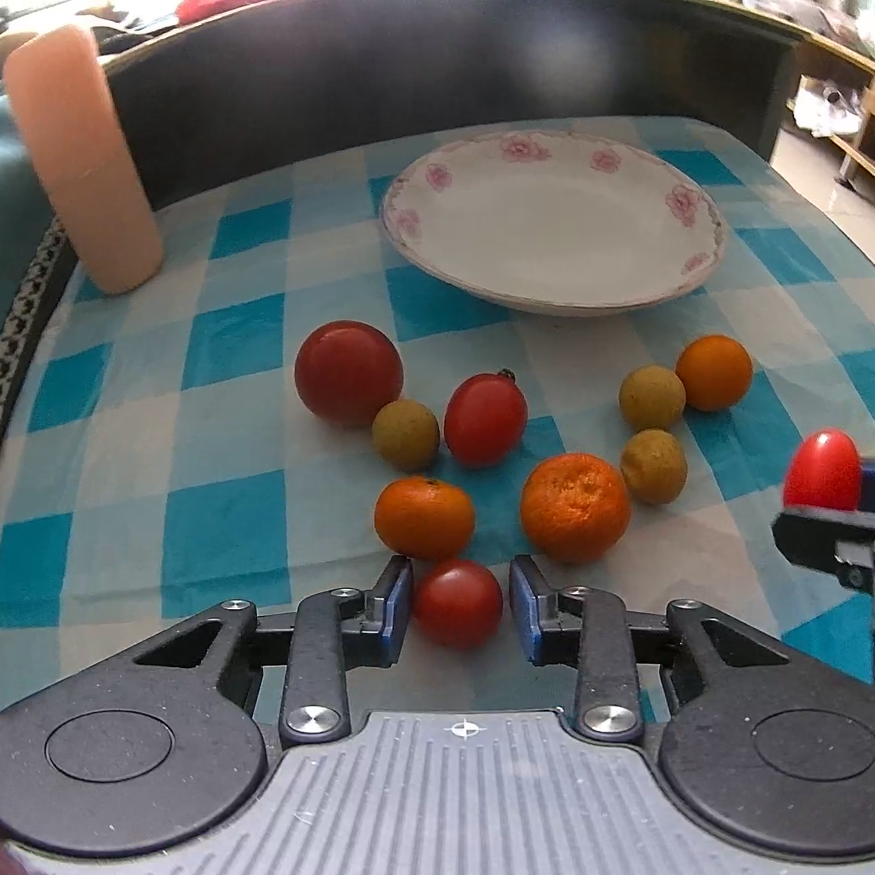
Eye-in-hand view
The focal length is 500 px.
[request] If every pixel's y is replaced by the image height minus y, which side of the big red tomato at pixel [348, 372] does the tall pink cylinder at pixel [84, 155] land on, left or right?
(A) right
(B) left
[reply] B
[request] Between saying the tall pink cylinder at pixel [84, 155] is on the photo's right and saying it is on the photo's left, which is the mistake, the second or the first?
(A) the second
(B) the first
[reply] B
